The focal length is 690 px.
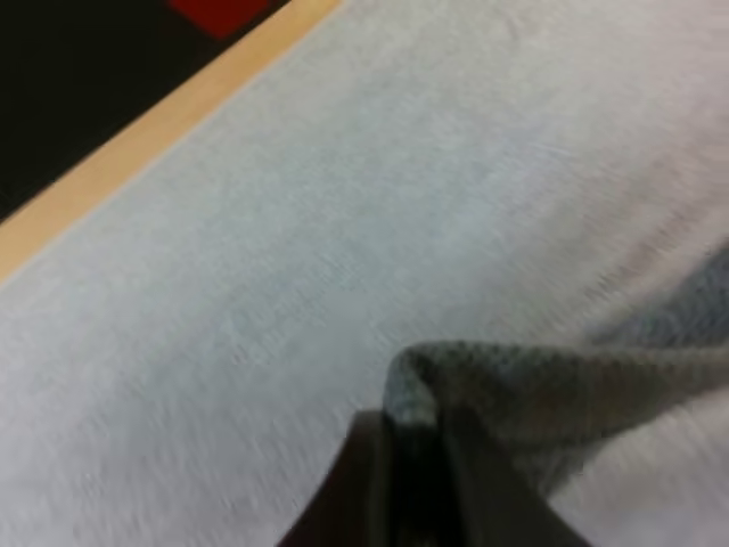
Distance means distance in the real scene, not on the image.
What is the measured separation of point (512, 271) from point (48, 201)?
11.27 inches

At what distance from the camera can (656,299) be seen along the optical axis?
1.225 ft

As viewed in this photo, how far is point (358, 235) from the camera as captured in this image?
0.403m

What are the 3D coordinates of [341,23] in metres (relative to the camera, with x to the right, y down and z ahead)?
(-0.024, -0.165, 0.438)

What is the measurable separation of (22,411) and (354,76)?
27.8 cm

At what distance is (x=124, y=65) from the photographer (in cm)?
45.2

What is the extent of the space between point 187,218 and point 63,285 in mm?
84

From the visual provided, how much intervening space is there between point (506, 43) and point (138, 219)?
246 mm

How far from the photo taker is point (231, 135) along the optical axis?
0.429 meters

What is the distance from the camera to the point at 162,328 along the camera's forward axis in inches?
15.91

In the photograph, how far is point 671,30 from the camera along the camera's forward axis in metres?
0.409

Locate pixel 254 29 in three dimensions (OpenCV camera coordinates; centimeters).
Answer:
(-7.9, -16.3, 44.4)

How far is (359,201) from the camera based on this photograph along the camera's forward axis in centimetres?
40.8

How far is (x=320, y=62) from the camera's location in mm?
433

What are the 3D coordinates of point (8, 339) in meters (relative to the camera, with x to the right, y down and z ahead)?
(-0.219, 0.031, 0.415)

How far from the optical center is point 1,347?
41.4 cm

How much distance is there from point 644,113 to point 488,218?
0.107 metres

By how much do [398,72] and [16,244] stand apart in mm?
256
